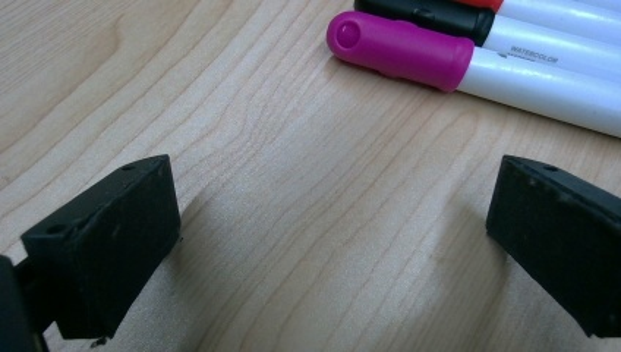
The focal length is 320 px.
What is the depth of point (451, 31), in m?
0.108
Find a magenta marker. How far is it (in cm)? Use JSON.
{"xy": [429, 57], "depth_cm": 10.1}
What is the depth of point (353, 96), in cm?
11.3
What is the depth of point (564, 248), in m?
0.063
